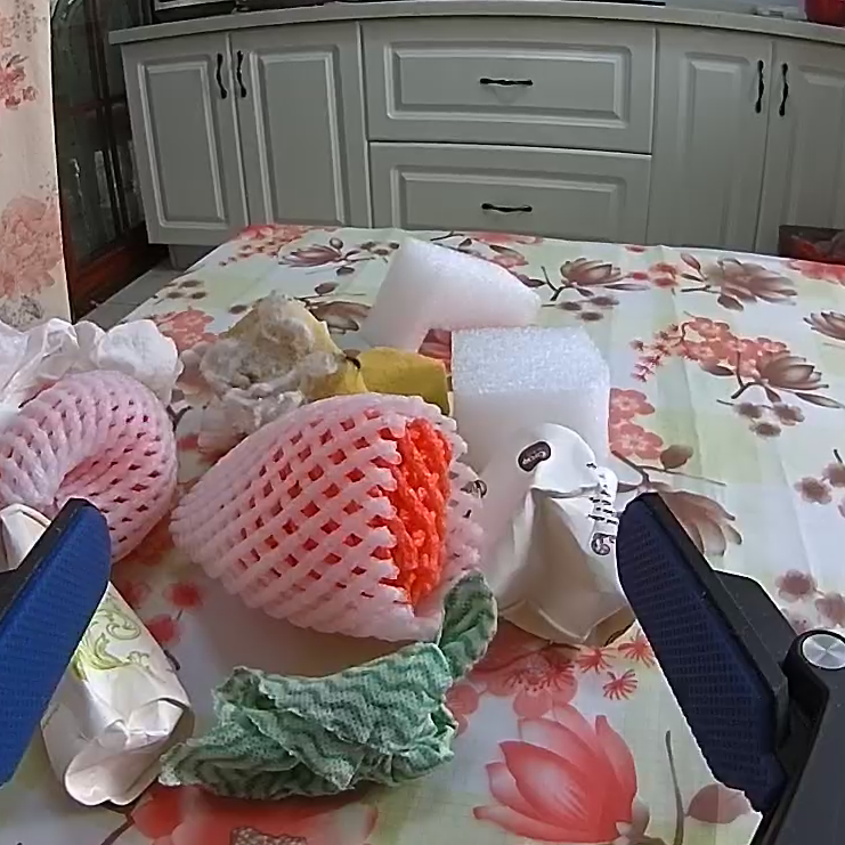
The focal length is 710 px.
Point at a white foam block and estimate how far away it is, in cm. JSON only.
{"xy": [516, 379], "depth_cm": 28.6}
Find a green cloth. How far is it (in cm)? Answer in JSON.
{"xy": [370, 724], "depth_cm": 17.0}
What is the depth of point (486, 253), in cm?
55.3
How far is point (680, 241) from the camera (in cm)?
165.8
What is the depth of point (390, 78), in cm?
172.2
